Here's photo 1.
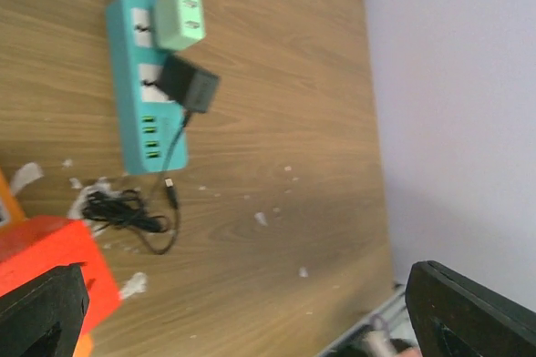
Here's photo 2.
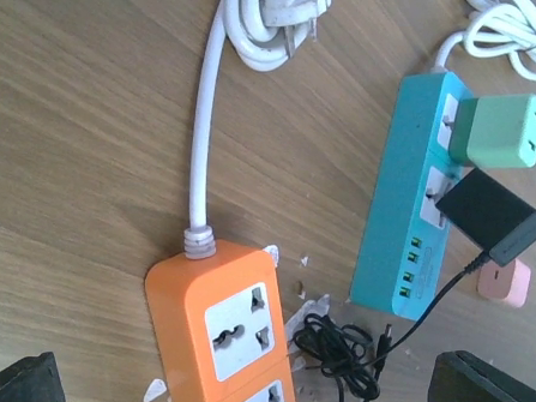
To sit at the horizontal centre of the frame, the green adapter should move left.
